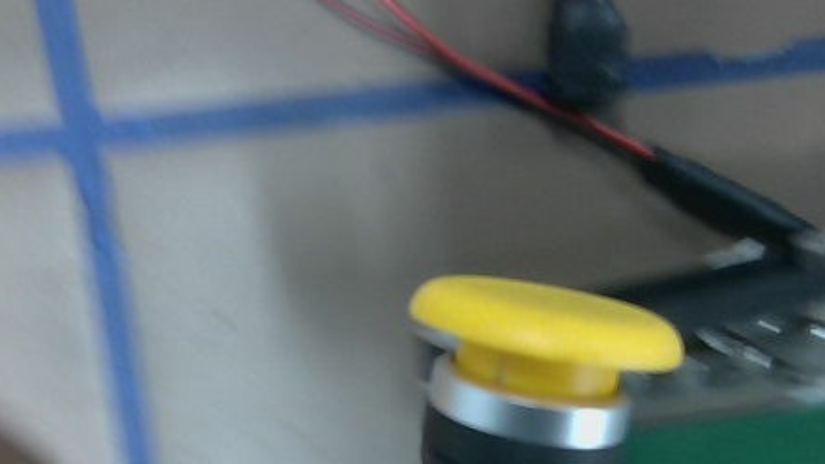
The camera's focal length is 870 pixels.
Quick one: depth of the yellow mushroom-capped push-button, in mm? Digits only.

124

Longest visible extent of the yellow mushroom-capped push-button, in mm? Digits only.

40

